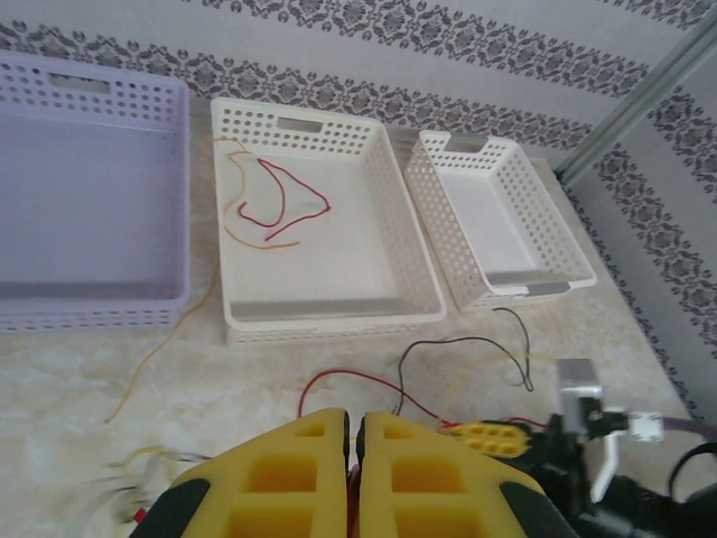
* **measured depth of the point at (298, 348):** 52.2 cm
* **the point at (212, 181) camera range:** 60.9 cm
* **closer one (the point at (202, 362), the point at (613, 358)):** The point at (202, 362)
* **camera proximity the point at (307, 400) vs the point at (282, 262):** The point at (307, 400)
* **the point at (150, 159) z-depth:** 59.0 cm
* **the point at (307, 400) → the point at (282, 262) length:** 18.0 cm
